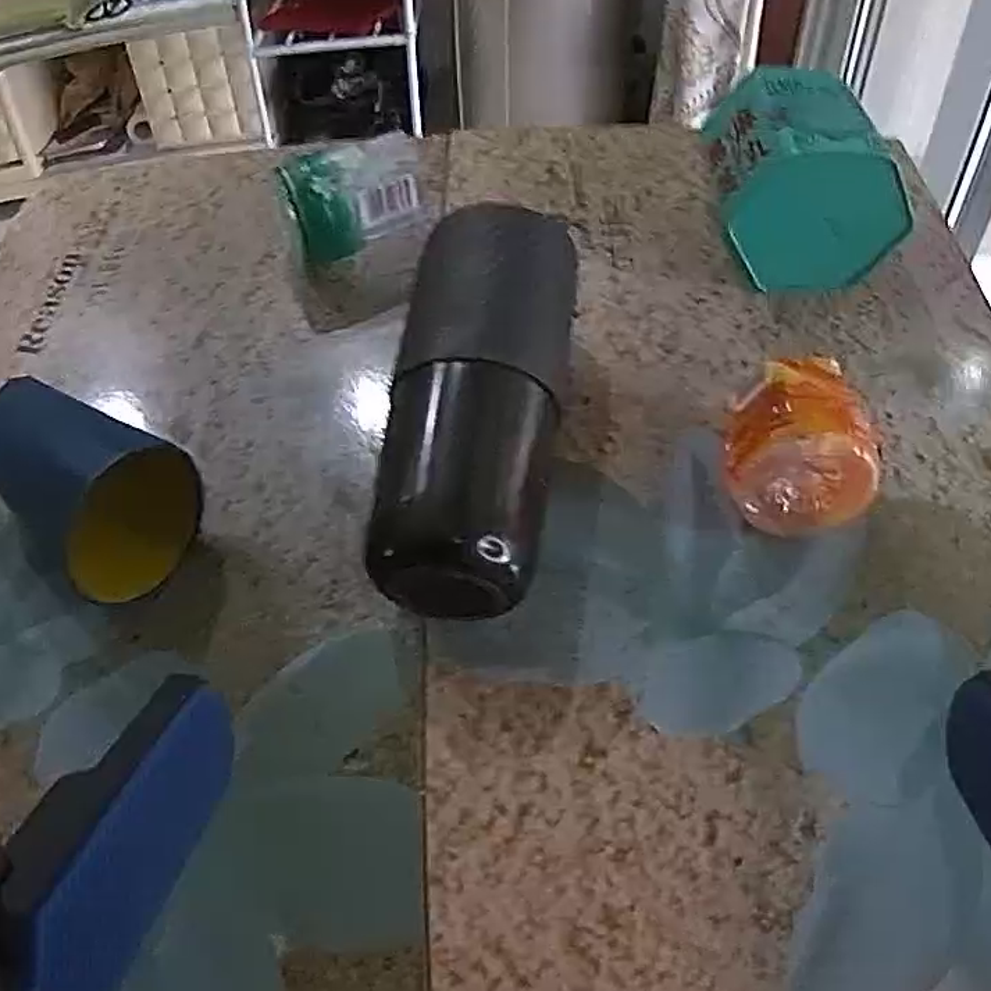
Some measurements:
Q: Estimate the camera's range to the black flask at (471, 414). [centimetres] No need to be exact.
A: Approximately 32 centimetres.
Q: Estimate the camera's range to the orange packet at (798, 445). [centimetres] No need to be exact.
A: Approximately 33 centimetres.
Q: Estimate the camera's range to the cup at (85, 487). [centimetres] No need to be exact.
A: Approximately 29 centimetres.
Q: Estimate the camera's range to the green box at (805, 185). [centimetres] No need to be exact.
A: Approximately 41 centimetres.
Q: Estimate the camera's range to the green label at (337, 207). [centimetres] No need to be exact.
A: Approximately 43 centimetres.
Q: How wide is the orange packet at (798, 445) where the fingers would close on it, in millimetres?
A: Approximately 65 millimetres.
